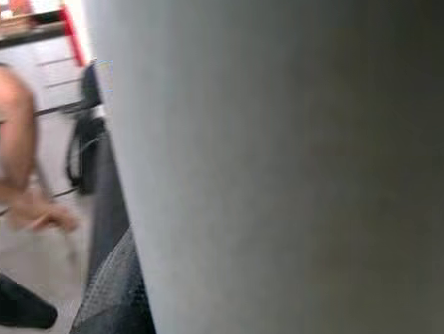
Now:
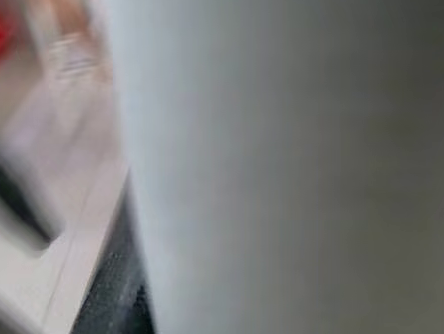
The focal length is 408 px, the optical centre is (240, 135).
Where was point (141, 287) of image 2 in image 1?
on the gripper
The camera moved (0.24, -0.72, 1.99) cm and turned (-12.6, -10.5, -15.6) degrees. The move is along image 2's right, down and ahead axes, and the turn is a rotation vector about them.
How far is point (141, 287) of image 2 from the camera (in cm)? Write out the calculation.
In image 1: it moves with the camera, so can't triangulate
Depth ~ 6.0 cm
